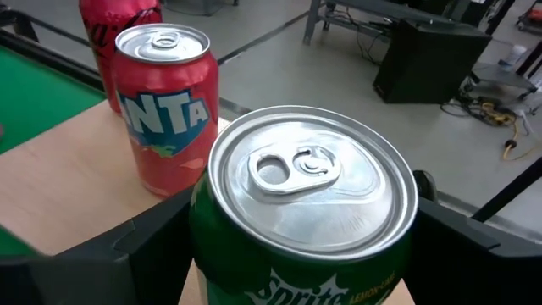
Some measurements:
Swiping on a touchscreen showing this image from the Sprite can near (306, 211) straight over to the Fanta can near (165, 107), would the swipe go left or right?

left

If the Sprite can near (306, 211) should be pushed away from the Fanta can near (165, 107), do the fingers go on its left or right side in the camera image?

left

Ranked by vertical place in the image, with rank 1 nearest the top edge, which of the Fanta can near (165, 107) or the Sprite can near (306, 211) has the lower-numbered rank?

the Fanta can

